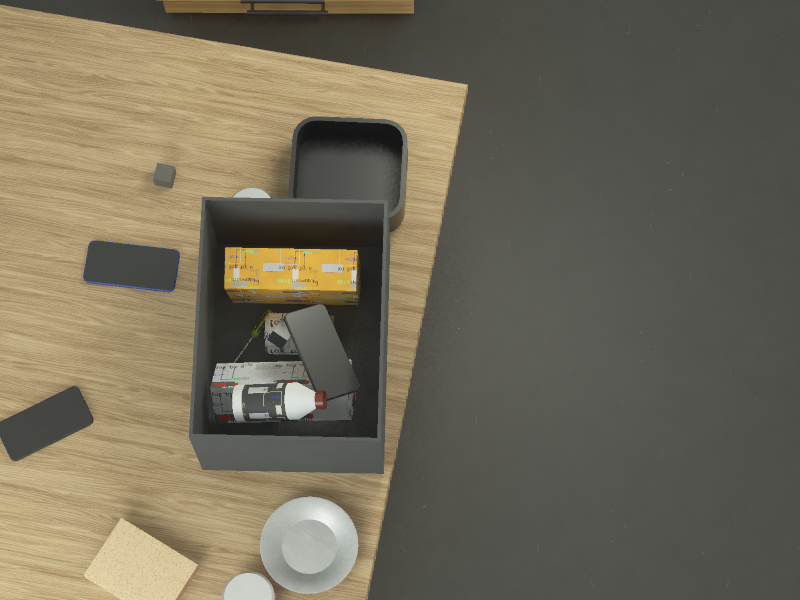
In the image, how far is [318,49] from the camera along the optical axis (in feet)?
15.09

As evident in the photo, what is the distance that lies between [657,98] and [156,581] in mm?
1562

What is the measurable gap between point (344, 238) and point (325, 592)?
59.6 cm

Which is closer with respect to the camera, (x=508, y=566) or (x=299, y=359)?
(x=299, y=359)

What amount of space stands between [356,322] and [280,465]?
0.29m

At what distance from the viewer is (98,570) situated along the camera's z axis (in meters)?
3.64

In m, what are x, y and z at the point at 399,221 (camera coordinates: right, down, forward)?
(-0.001, -0.133, 3.818)

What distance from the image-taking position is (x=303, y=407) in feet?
11.57

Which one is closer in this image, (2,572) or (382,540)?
(2,572)

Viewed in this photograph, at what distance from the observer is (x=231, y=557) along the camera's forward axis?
3.67 meters

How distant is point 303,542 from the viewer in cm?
367.1

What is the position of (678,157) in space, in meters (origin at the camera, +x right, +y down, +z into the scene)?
(0.560, -0.287, 4.515)

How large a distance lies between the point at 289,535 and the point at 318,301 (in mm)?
395

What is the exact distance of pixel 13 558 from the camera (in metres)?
3.67

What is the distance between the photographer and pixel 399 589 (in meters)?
4.26

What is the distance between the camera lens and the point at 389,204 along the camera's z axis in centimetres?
384.8

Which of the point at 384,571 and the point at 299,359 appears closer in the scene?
the point at 299,359
